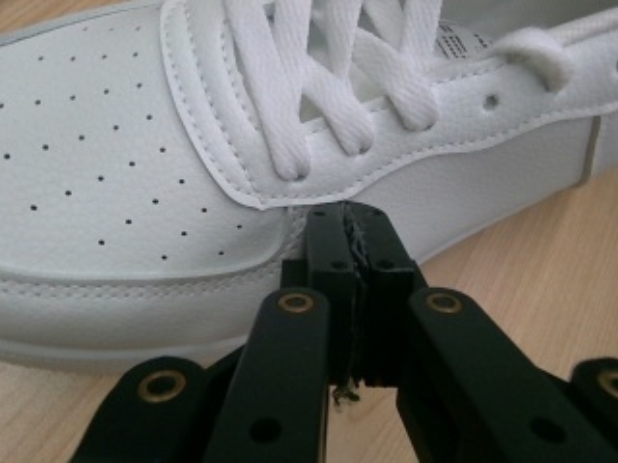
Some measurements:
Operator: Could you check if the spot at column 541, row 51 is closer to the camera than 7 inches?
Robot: Yes.
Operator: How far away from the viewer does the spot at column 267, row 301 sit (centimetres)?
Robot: 7.3 centimetres.
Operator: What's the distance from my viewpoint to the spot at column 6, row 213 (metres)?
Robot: 0.100 metres.
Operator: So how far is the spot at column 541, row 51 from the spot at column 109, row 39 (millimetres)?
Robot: 123 millimetres.
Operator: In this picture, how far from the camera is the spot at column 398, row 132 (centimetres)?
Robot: 11.7 centimetres.
